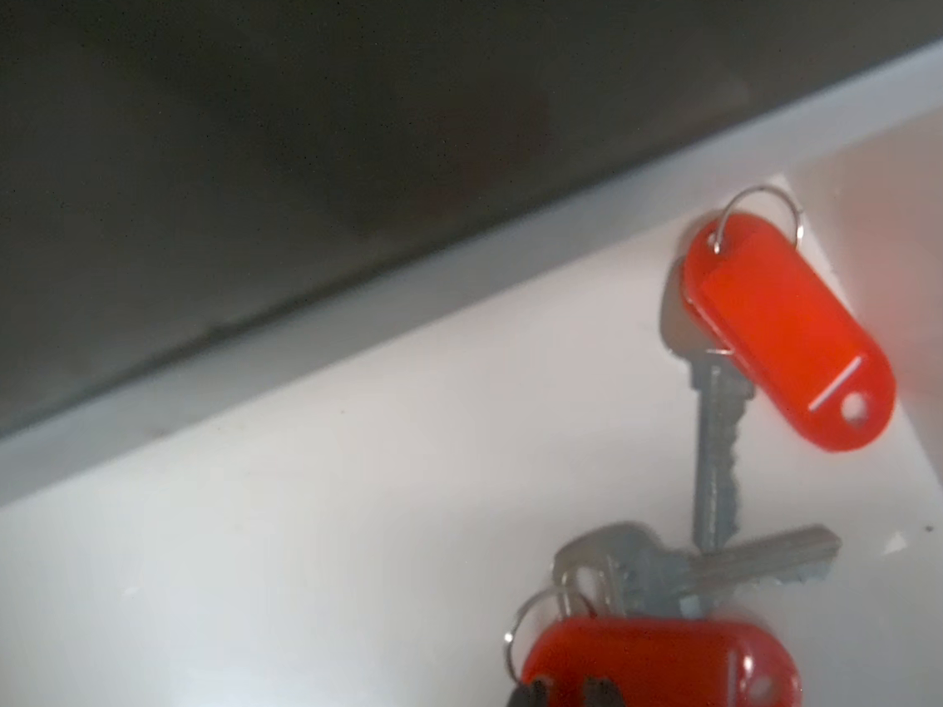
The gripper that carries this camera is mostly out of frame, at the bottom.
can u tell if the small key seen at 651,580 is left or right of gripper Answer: Pretty sure it's right.
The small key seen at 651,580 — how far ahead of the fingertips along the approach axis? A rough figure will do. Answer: Around 2cm forward.
